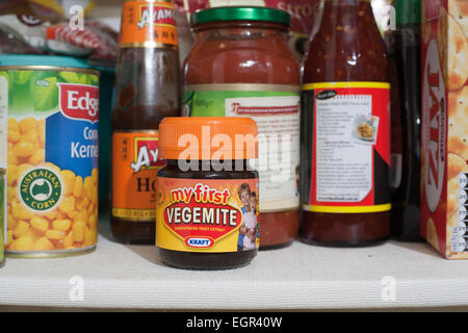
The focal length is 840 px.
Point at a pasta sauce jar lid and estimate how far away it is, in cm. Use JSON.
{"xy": [241, 15], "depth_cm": 51.4}
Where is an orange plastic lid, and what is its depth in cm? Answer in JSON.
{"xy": [208, 137], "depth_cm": 46.0}
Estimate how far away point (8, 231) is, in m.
0.49
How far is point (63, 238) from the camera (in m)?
0.50
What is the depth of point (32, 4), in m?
0.62
